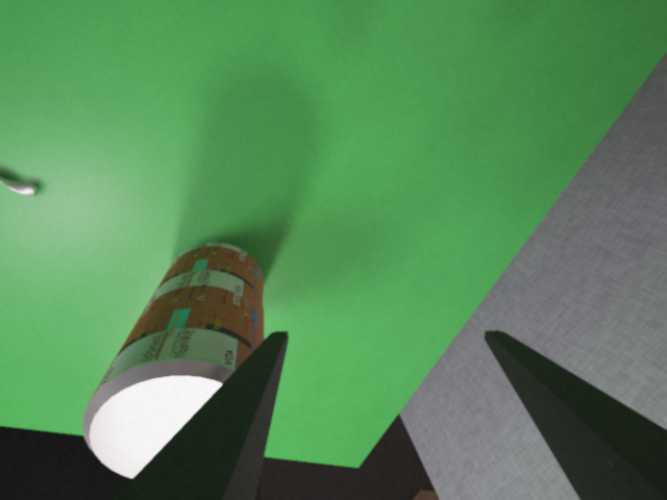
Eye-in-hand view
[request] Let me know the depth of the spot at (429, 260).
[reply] The camera sees the spot at (429, 260) at a depth of 26.1 centimetres.
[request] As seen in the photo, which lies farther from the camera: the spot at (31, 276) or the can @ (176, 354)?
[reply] Comparing the spot at (31, 276) with the can @ (176, 354), the object at greater depth is the spot at (31, 276).
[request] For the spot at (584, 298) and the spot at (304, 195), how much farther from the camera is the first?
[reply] The spot at (584, 298) sits deeper in the scene than the spot at (304, 195), by 11.6 centimetres.
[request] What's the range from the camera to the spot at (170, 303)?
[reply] The depth of the spot at (170, 303) is 14.1 centimetres.
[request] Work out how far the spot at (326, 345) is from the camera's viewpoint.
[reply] The estimated depth of the spot at (326, 345) from the camera is 27.3 centimetres.
